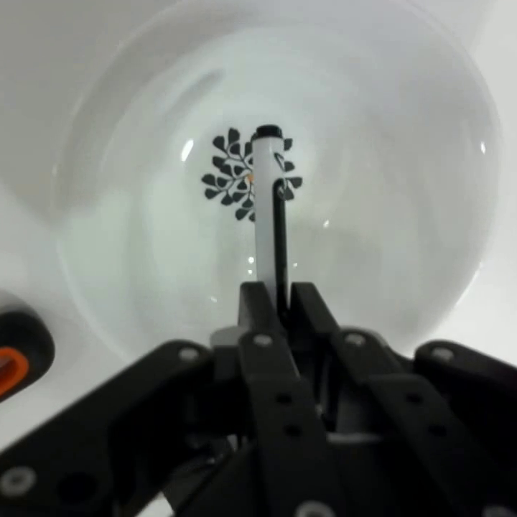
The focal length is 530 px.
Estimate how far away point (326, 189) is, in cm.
22.9
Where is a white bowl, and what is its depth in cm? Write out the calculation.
Location: (347, 72)
Opposite edges: (55, 179), (498, 175)
Apparent size = sqrt((498 - 55)^2 + (179 - 175)^2) = 443 px
Physical size: about 19.1 cm
Distance from the camera = focal length * physical size / apparent size = 530 * 19.1 / 443 = 22.9 cm
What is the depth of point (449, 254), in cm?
24.5
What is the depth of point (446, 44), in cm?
20.9
